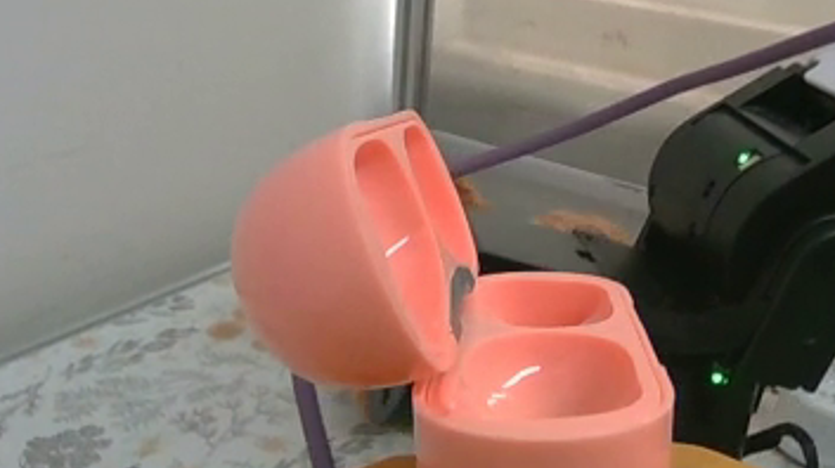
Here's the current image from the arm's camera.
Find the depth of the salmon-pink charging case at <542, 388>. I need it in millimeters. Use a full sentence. In camera coordinates, the salmon-pink charging case at <542, 388> has a depth of 76 millimeters.
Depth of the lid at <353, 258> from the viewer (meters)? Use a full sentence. The lid at <353, 258> appears at a camera distance of 0.068 meters.
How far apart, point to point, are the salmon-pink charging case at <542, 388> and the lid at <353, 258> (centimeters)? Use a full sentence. The vector from the salmon-pink charging case at <542, 388> to the lid at <353, 258> has a length of 2.0 centimeters.
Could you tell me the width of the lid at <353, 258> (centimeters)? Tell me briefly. The estimated width of the lid at <353, 258> is 2.0 centimeters.
